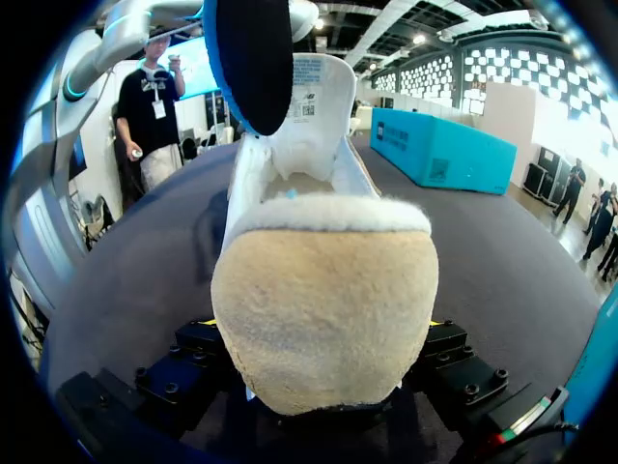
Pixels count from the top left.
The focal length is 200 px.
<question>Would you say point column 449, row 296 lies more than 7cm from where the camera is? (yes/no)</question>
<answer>yes</answer>
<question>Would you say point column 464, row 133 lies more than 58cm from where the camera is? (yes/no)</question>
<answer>no</answer>
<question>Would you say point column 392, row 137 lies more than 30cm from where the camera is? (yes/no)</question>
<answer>yes</answer>
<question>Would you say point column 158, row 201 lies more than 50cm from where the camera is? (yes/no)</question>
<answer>no</answer>
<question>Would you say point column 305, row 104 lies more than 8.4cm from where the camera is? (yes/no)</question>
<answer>yes</answer>
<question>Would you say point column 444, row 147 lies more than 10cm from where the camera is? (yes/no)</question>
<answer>yes</answer>
